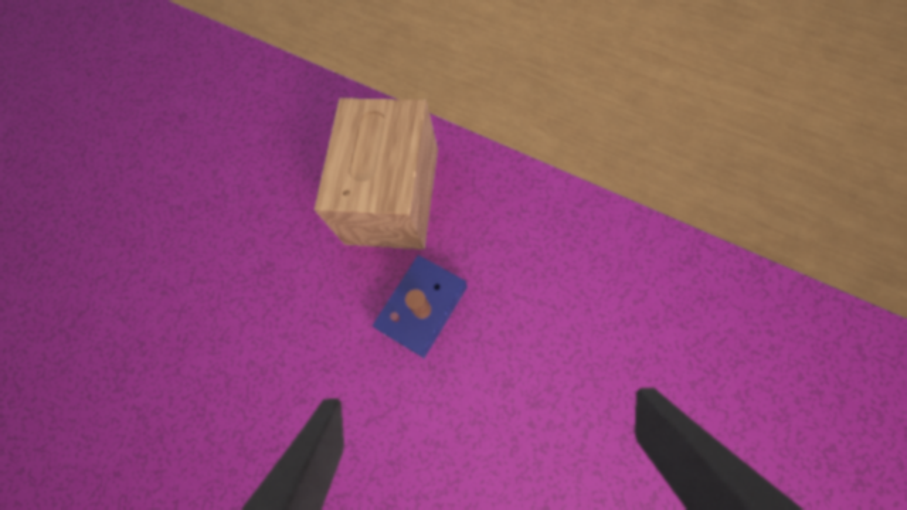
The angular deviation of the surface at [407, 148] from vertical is 90 degrees.
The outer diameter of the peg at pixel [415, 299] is 1.4 cm.
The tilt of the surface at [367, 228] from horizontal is 90 degrees.
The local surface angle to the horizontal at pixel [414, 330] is 0 degrees.
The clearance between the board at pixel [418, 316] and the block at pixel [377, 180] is 1.1 cm.
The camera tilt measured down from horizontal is 69 degrees.
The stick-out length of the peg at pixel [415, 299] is 3.0 cm.
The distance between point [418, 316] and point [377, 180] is 10.3 cm.
